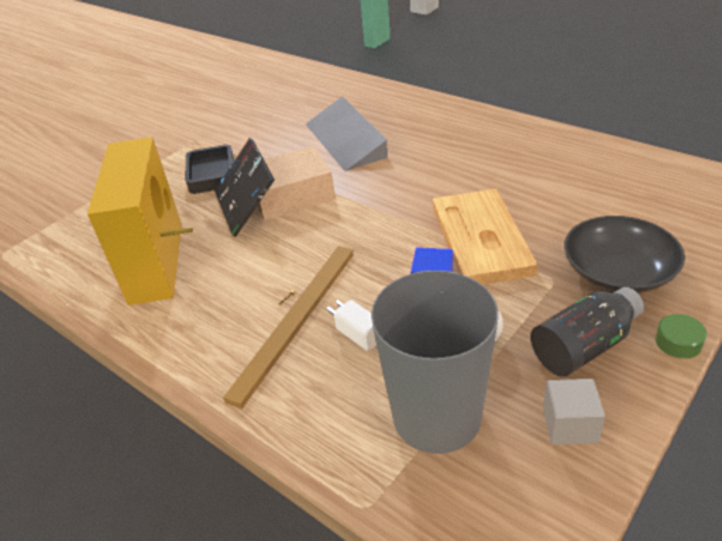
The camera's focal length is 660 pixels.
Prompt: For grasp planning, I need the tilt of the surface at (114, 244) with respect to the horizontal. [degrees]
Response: 90°

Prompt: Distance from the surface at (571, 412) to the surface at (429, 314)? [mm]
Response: 139 mm

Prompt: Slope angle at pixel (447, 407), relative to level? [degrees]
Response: 86°

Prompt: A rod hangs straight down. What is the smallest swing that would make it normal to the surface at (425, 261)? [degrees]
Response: 0°

